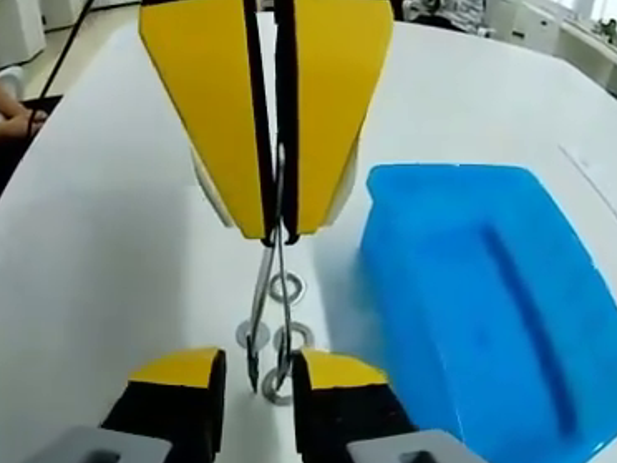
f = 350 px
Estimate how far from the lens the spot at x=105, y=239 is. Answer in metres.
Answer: 0.186
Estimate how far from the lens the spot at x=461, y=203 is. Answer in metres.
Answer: 0.200
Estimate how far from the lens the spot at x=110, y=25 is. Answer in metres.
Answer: 2.721
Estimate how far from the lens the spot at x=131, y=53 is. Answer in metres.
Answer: 0.387
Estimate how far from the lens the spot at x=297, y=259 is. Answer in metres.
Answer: 0.198
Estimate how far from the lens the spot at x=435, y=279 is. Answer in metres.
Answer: 0.195
